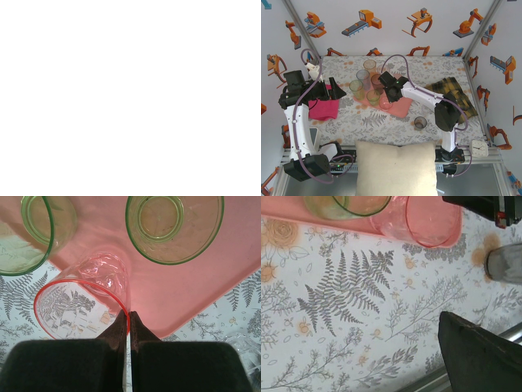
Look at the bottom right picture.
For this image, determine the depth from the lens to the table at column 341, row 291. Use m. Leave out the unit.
0.441
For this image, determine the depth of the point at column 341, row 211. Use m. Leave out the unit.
0.343
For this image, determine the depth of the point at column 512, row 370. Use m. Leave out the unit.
0.095
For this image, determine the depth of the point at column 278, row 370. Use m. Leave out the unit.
0.392
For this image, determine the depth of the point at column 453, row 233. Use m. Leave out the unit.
0.545
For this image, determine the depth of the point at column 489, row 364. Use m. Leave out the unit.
0.108
